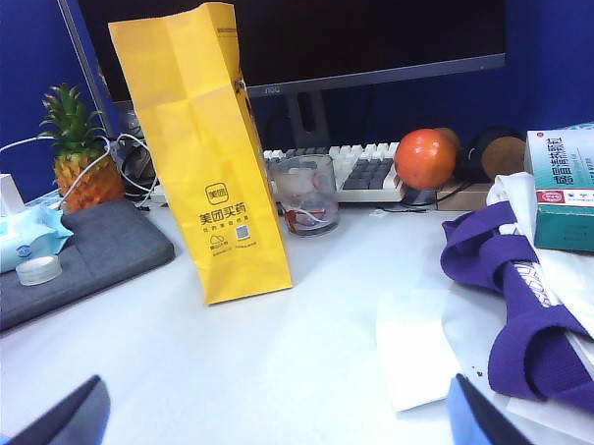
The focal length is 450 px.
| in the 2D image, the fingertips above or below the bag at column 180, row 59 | below |
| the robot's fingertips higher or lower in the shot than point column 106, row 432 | higher |
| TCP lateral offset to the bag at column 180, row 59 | left by 0.117 metres |
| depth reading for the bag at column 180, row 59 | 0.383 metres |
